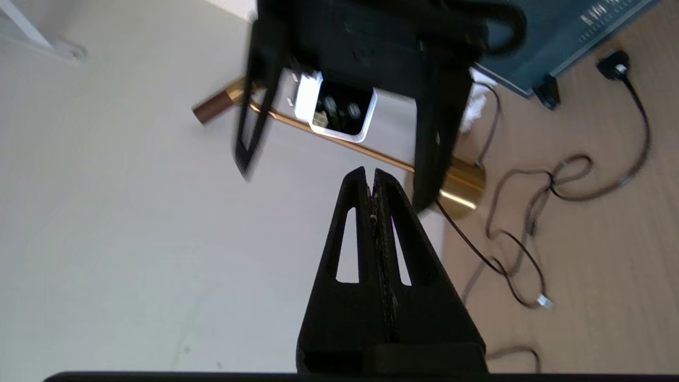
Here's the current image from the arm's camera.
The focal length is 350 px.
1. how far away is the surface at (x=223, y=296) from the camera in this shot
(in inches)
19 in
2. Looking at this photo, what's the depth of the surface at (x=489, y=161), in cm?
63 cm
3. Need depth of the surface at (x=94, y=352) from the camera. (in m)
0.41 m
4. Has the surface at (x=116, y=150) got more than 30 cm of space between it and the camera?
yes
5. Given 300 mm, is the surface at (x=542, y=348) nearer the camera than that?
no
